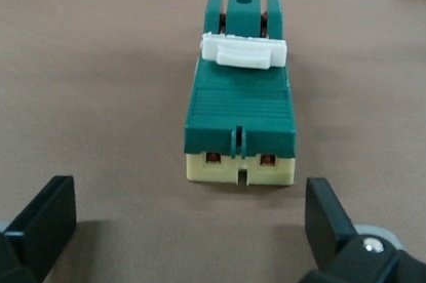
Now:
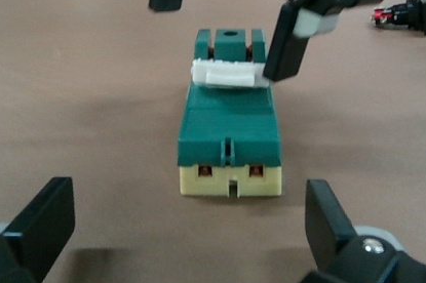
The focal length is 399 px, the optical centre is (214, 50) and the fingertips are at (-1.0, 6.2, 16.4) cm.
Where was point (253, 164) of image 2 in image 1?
[264, 153]
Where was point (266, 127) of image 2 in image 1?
[280, 114]
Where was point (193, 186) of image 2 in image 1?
[200, 172]
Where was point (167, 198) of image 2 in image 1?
[172, 181]
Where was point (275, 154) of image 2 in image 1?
[289, 145]
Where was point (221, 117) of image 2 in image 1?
[232, 100]
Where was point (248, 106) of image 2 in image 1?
[262, 87]
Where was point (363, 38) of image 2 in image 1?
[384, 0]
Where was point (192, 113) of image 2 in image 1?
[201, 94]
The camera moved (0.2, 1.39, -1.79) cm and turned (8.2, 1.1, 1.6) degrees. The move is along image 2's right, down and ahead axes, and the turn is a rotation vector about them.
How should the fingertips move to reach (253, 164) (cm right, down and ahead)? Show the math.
Same point in image 1: (264, 153)
Lens distortion: small
Corrected for the turn = (264, 153) rotated by (-8.2, -1.1, -1.6) degrees = (262, 215)
Shift in y = 215 - 164 = 51 px
Pixels from centre = 215 - 50 = 165 px
Depth = (focal length × move down - pixels from centre × move ahead) / shift = (399 × 1.39 - 165 × (-1.79)) / 51 = (554.61 - (-295.35)) / 51 = 849.96 / 51 = 16.7 cm
Right of the camera = (x - centre x) × depth / focal length = (253 - 214) × 16.7 / 399 = 1.6 cm
Down from the camera = (y - centre y) × depth / focal length = (164 - 50) × 16.7 / 399 = 4.8 cm
From the fingertips = (right, down, depth) - fingertips = (1.6, 4.8, 16.7) - (-1.0, 6.2, 16.4) = (2.6, -1.4, 0.3) cm
Between the fingers? maybe
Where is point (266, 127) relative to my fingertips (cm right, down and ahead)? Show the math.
Same point in image 1: (280, 114)
Lens distortion: small
Corrected for the turn = (280, 114) rotated by (-8.2, -1.1, -1.6) degrees = (277, 172)
Shift in y = 172 - 127 = 45 px
Pixels from centre = 172 - 50 = 122 px
Depth = (focal length × move down - pixels from centre × move ahead) / shift = (399 × 1.39 - 122 × (-1.79)) / 45 = (554.61 - (-218.38)) / 45 = 772.99 / 45 = 17.2 cm
Right of the camera = (x - centre x) × depth / focal length = (266 - 214) × 17.2 / 399 = 2.2 cm
Down from the camera = (y - centre y) × depth / focal length = (127 - 50) × 17.2 / 399 = 3.3 cm
From the fingertips = (right, down, depth) - fingertips = (2.2, 3.3, 17.2) - (-1.0, 6.2, 16.4) = (3.2, -2.9, 0.8) cm
Between the fingers? no
